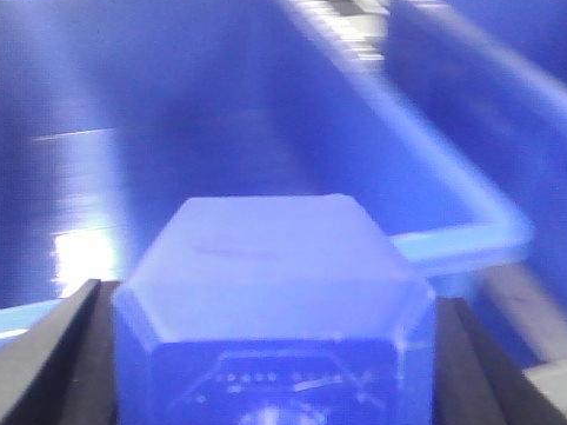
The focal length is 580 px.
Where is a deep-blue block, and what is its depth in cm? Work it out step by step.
Pixel: (274, 299)
Endpoints: (115, 353), (433, 353)
Size in the image = 433 − 115 = 318 px
Real size ≈ 4.2 cm
Distance = focal length × real size / size in the image = 580 × 4.2 / 318 = 7.7 cm
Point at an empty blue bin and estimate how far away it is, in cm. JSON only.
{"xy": [172, 101], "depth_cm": 70.1}
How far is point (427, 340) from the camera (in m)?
0.076
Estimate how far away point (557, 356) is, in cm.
45.6
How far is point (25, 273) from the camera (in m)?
0.520
